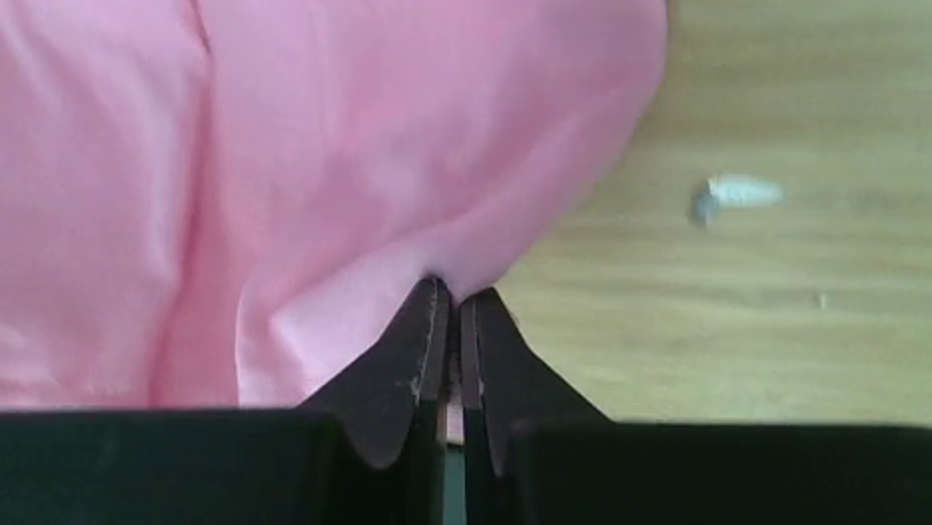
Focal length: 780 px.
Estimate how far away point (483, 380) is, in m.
0.09
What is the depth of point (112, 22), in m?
0.24
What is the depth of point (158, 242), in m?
0.24
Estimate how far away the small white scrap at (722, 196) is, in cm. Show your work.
Physical span: about 2.0 cm
Endpoints: (689, 207), (769, 181)
Span in pixels = sqrt((769 - 689)^2 + (207 - 181)^2) = 84 px
Depth = focal length * physical span / span in pixels = 780 * 2.0 / 84 = 18.6 cm
